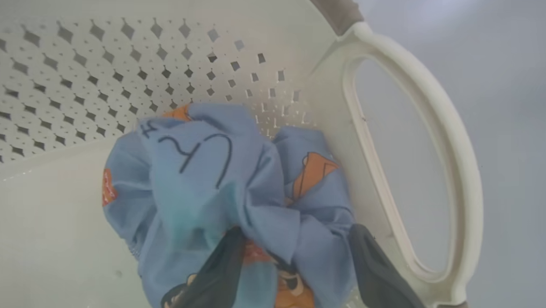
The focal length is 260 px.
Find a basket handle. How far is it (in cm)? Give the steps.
Location: (363, 44)
Endpoints: (376, 34), (465, 284)
Size in the image = √((465 - 376)² + (284 - 34)²) = 265 px
Physical size ≈ 10.8 cm
Distance = focal length × physical size / size in the image = 260 × 10.8 / 265 = 10.6 cm
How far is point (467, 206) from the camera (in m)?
0.097
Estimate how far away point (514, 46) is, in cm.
39.4
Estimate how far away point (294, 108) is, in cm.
15.4
